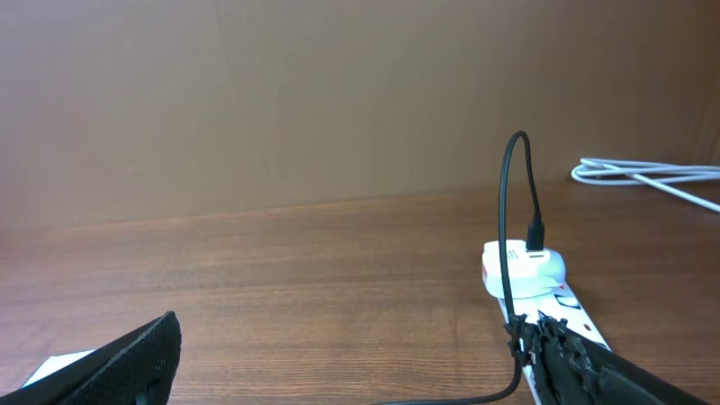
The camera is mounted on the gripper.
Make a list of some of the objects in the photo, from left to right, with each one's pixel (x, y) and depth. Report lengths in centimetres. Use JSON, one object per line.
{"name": "white charger adapter", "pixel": [533, 273], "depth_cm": 32.0}
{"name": "white power strip", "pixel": [561, 303], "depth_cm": 32.2}
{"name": "white cable", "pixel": [590, 171], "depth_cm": 58.2}

